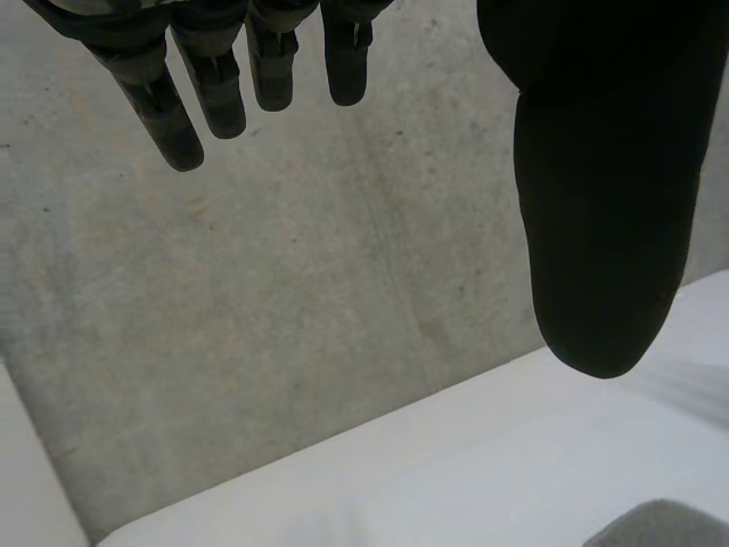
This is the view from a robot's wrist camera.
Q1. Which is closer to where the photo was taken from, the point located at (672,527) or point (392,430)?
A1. the point located at (672,527)

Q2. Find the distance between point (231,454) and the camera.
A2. 69.4cm

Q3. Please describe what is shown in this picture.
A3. The picture shows the dark fingers of a robotic hand extending from the top edge, above a mottled grey floor and smooth white surfaces.

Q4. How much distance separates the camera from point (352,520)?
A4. 50.5cm

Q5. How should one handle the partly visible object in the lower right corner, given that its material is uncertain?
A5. Grasp it gently, with light pressure

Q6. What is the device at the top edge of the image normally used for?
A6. Grasping and manipulating objects

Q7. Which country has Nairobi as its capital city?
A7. Kenya

